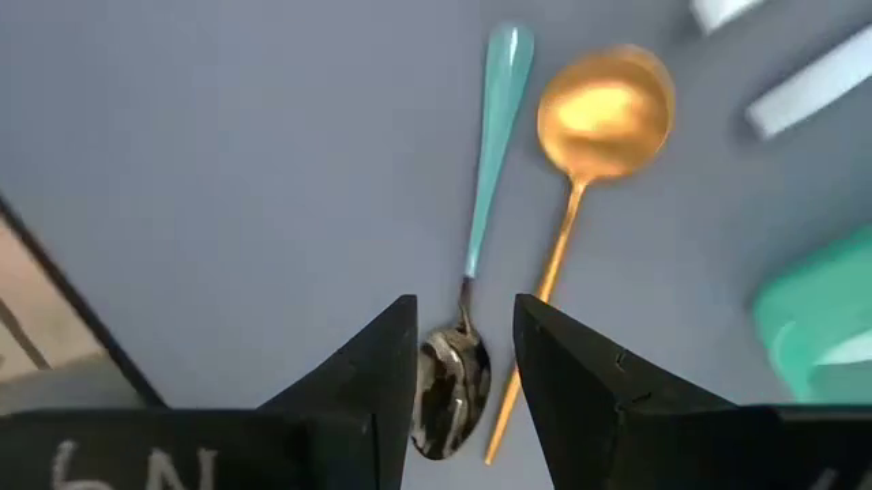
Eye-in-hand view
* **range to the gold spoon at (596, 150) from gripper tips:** 10.6 centimetres
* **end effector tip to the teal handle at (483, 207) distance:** 10.6 centimetres
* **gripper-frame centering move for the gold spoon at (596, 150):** 5.6 centimetres to the right / 2.7 centimetres up
